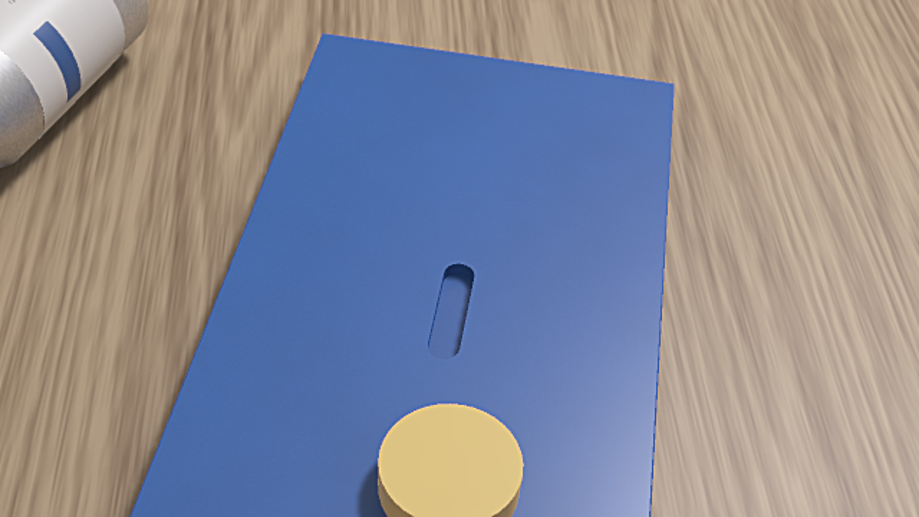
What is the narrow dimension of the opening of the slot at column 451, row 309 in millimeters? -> 9 millimeters
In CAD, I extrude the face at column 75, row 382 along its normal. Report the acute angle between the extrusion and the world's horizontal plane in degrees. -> 90 degrees
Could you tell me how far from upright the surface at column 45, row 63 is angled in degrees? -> 28 degrees
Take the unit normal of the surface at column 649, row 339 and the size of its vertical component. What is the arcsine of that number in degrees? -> 90 degrees
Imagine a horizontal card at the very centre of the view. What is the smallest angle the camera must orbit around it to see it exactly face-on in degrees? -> 44 degrees
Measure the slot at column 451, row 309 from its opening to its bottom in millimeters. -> 4 millimeters
